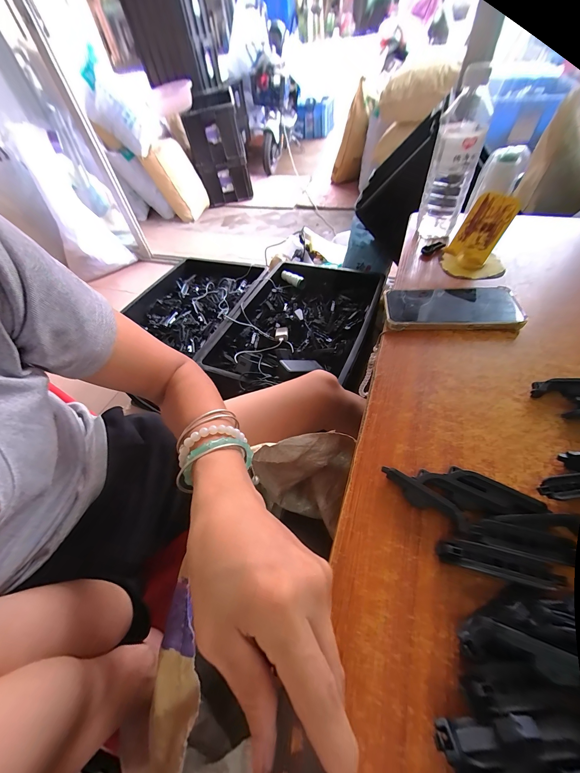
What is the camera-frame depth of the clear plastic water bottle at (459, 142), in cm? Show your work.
Edges: (482, 63), (429, 243)
Real size across the line of sight ≈ 30.4 cm
Apparent size = sqrt((482 - 429)^2 + (243 - 63)^2) = 188 px
Focal length ≈ 280 px
Depth = focal length * real size / apparent size = 280 * 30.4 / 188 = 45.3 cm
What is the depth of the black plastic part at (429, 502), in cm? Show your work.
Edges: (382, 467), (465, 530)
Real size across the line of sight ≈ 8.8 cm
Apparent size = sqrt((465 - 382)^2 + (530 - 467)^2) = 104 px
Depth = focal length * real size / apparent size = 280 * 8.8 / 104 = 23.7 cm
